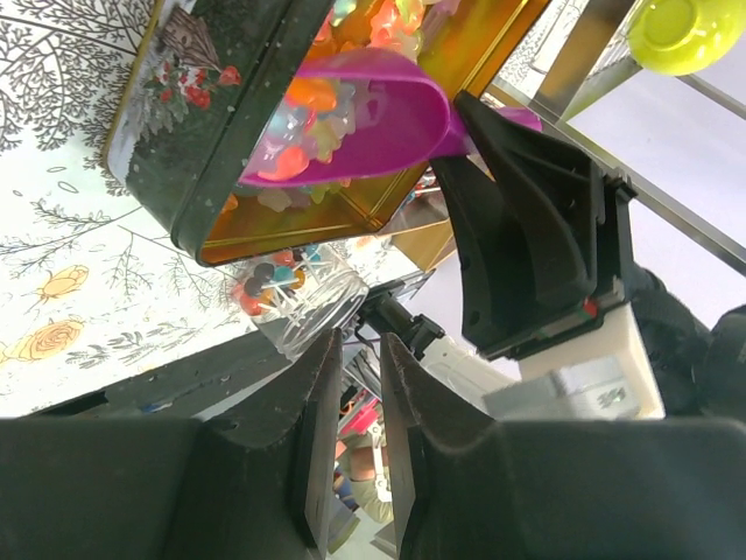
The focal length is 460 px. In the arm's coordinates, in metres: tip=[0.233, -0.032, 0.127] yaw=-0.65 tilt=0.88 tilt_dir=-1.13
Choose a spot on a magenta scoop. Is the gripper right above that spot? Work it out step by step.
Magenta scoop: at (408, 125)
Where the gripper would land: (143, 138)
Gap right in the image ≈ 0.094 m
Gap up in the image ≈ -0.031 m (measured in the arm's xy plane; from this camera angle, the point appears above the landing spot)
Image right, in the arm's axes = (cos(yaw), sin(yaw)) = (cos(-0.65), sin(-0.65)) = (0.796, -0.605)
Image up, in the arm's axes = (-sin(yaw), cos(yaw)) = (0.605, 0.796)
Move = gap right · image right + gap up · image up = 0.094 · (0.796, -0.605) + (-0.031) · (0.605, 0.796) = (0.056, -0.082) m
New position = tip + move = (0.233, -0.032) + (0.056, -0.082) = (0.289, -0.114) m
Length of the move = √(0.056² + (-0.082)²) = 0.099 m
Lined up (within 0.02 m)? 0.099 ≥ 0.02, so no
